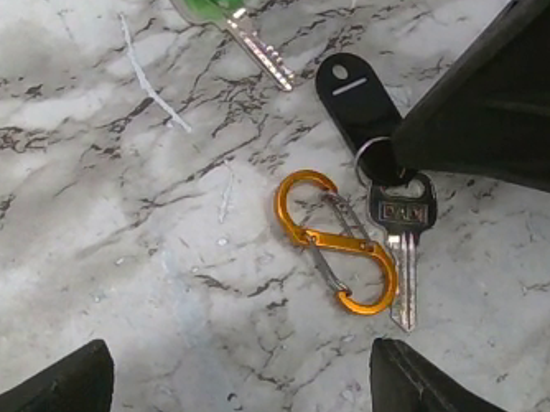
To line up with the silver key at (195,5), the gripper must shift left.
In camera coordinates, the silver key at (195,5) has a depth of 8.1 inches.
